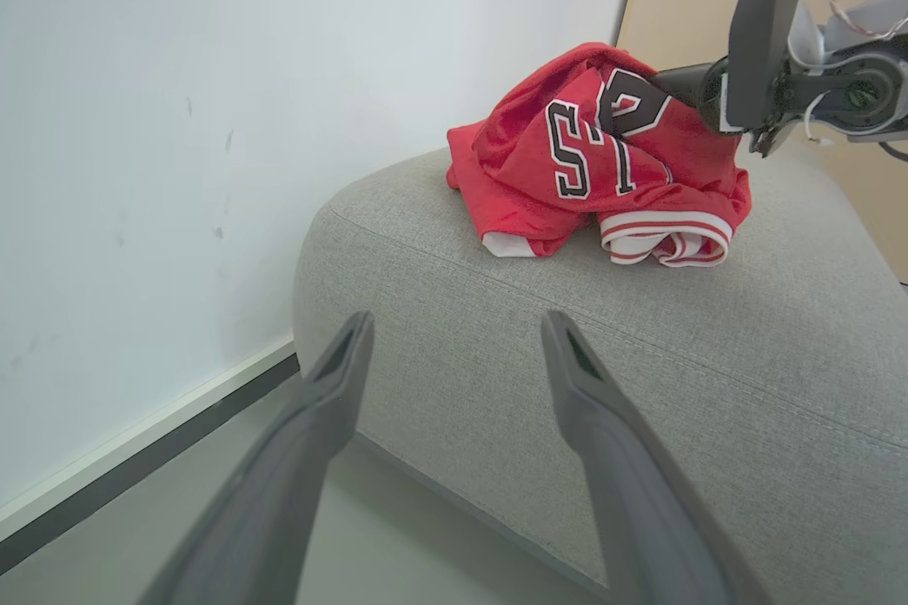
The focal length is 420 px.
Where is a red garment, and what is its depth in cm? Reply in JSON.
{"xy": [586, 147], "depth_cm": 27.4}
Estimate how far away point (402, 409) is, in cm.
37.3
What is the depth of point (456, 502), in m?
0.397
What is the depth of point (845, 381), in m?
0.249
